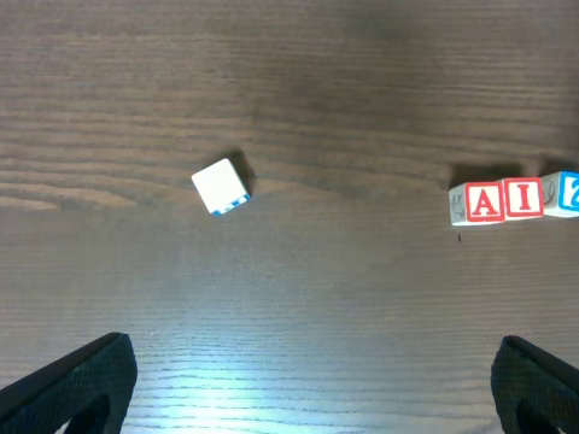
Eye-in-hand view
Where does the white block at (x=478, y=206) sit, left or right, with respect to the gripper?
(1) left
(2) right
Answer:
2
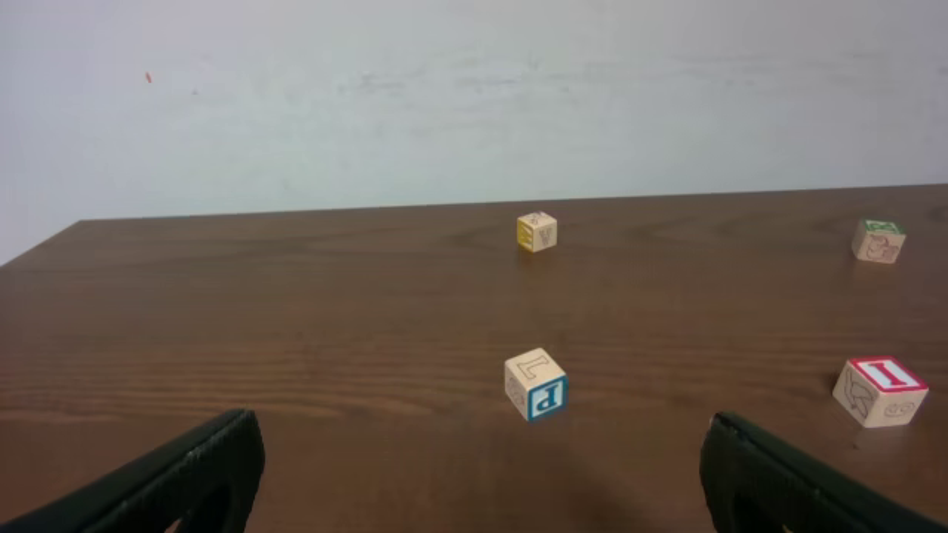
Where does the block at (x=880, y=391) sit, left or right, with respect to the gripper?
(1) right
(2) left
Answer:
1
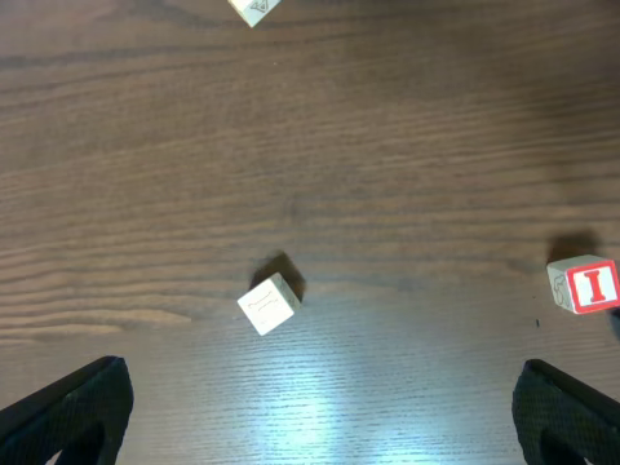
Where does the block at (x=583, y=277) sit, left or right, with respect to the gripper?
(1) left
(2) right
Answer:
2
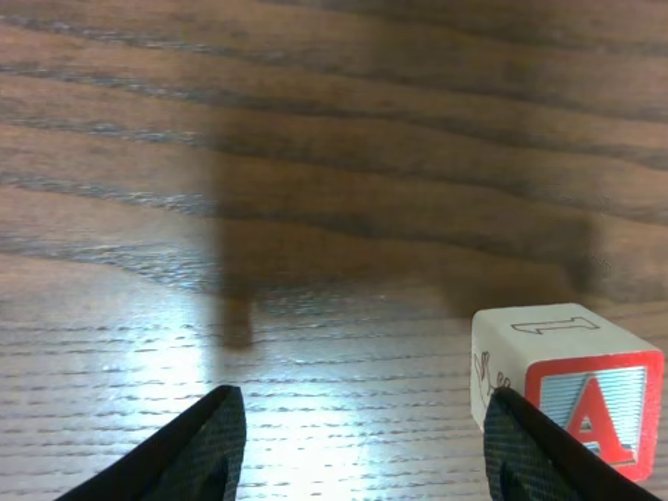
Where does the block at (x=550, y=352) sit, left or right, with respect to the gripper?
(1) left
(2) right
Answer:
2
